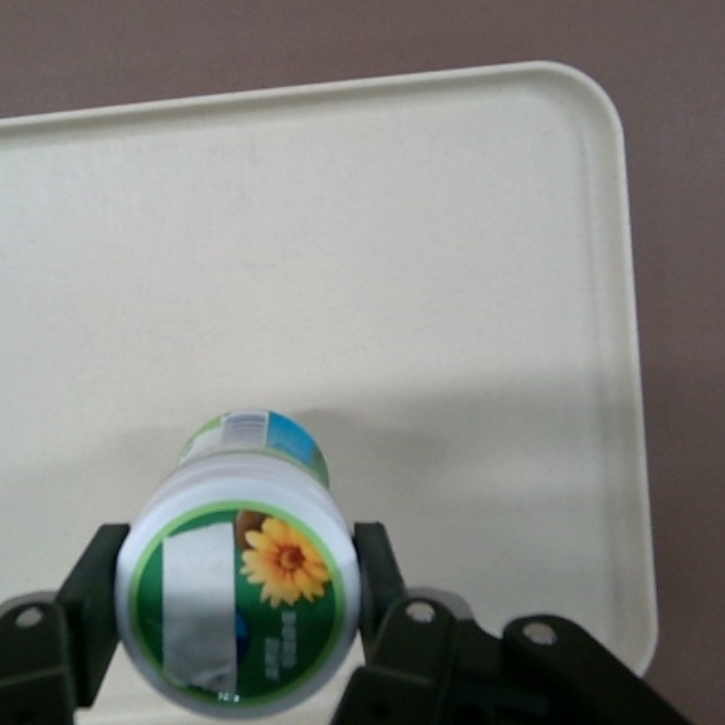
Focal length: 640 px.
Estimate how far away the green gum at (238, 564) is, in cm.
13.3
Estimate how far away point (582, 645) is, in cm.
9.6
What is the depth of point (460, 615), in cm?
10.6
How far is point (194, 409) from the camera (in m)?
0.276
